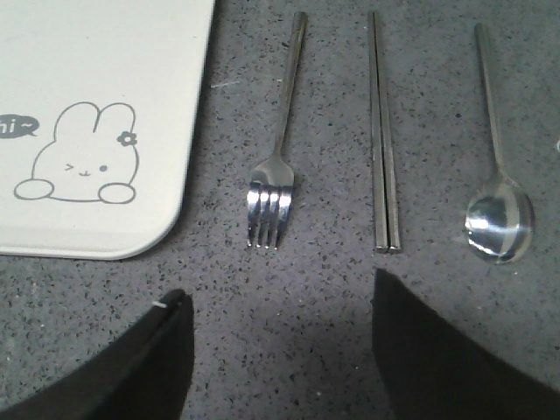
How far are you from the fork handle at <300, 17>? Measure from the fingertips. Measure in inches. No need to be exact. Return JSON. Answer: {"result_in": 10}
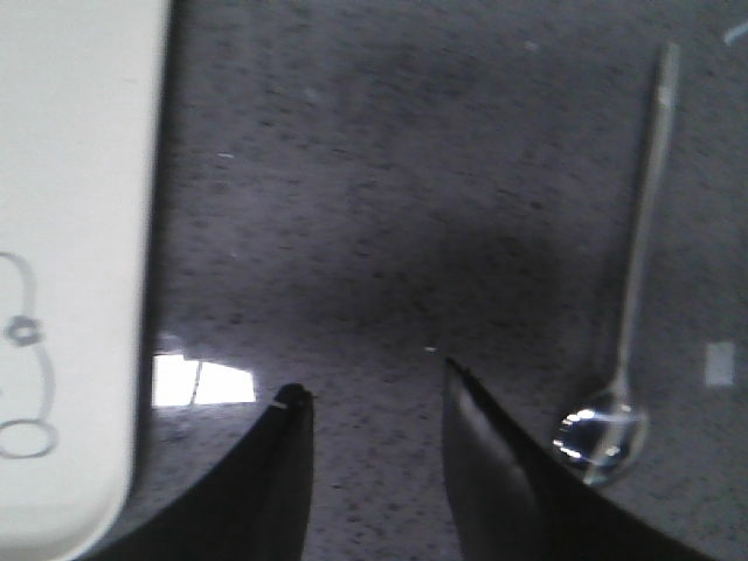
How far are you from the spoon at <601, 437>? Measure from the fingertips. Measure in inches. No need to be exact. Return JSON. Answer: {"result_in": 6}
